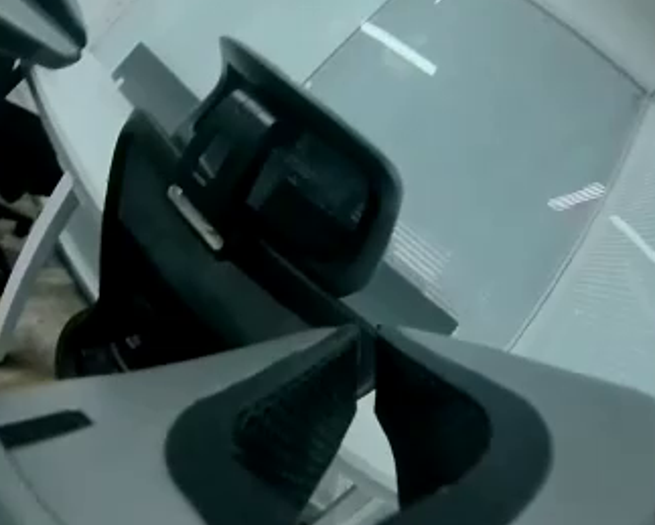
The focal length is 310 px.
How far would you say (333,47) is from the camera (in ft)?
3.54

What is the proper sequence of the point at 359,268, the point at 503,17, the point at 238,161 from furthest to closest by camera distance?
the point at 503,17
the point at 359,268
the point at 238,161

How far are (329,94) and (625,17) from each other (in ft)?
5.51

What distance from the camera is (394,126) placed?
106.0 cm

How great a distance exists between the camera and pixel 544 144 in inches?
38.16

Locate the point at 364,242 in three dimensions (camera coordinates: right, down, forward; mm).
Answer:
(38, -21, 323)

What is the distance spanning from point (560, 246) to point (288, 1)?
63.77 inches

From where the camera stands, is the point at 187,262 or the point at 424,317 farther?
the point at 424,317

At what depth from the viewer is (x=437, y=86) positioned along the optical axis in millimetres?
1020

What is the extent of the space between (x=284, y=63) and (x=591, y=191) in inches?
55.38

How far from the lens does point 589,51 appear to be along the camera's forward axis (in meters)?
0.88

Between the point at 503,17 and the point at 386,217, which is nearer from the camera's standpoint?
the point at 386,217

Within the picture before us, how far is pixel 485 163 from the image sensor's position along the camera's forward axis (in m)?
1.01

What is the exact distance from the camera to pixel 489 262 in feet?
3.40

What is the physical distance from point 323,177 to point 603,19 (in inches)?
71.72

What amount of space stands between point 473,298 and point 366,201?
917mm

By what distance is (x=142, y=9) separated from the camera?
1.24 metres

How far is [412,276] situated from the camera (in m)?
1.08

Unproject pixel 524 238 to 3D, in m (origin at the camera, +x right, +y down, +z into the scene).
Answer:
(0.728, -0.059, 1.011)

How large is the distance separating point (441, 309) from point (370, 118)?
761 mm

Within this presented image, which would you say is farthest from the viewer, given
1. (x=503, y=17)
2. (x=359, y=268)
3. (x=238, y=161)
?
(x=503, y=17)

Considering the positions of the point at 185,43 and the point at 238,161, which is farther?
the point at 185,43

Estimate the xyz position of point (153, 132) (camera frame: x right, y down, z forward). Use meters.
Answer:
(-0.246, -0.164, 0.372)
